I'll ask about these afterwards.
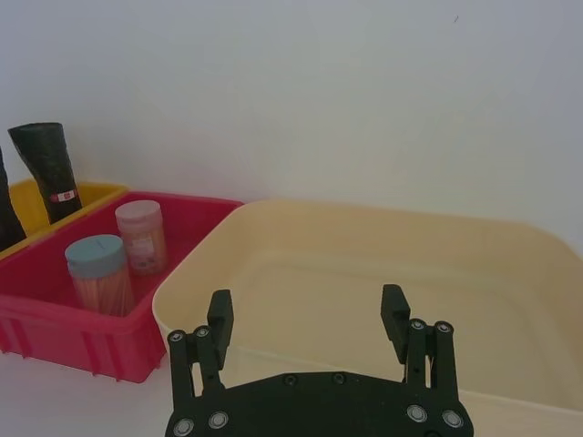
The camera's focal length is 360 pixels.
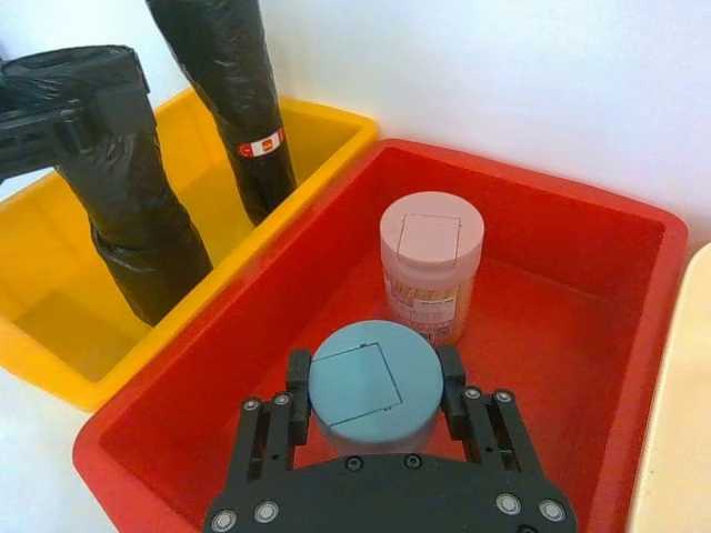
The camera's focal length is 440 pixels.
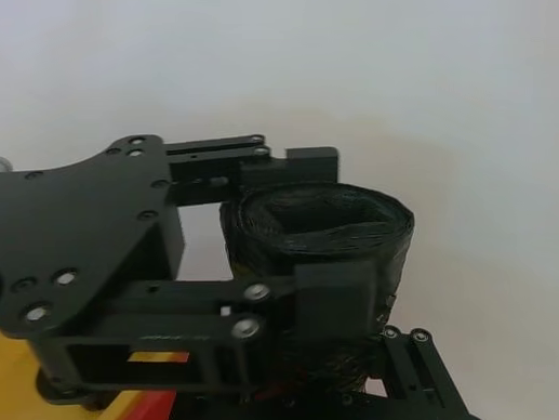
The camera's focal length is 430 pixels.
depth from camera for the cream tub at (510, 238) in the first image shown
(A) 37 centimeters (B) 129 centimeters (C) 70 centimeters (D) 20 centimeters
A
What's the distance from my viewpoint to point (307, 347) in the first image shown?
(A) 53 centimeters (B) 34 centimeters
B
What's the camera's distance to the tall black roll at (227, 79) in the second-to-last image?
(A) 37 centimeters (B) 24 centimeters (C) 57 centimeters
B
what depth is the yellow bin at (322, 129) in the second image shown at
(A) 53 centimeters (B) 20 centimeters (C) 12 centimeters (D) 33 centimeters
D
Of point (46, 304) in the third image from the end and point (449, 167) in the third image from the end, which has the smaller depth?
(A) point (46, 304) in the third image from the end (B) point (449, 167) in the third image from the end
A
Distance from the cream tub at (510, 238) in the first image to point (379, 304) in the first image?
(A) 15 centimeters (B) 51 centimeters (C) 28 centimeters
A
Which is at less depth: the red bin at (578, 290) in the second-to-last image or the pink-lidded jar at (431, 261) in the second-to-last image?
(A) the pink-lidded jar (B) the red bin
A
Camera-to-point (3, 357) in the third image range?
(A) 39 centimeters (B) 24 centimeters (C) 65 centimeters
A
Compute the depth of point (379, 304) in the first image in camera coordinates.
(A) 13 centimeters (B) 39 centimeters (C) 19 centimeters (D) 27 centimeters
B
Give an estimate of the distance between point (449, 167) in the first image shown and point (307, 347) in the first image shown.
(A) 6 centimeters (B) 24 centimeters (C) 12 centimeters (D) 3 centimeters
B
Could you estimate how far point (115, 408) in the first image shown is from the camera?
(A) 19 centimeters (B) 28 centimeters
B
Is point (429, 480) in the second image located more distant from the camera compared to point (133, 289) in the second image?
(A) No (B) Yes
A
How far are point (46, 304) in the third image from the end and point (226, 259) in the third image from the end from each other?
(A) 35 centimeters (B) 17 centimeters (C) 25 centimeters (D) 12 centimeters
B
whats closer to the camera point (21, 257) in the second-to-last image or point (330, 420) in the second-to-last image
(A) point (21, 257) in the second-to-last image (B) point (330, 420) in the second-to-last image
B
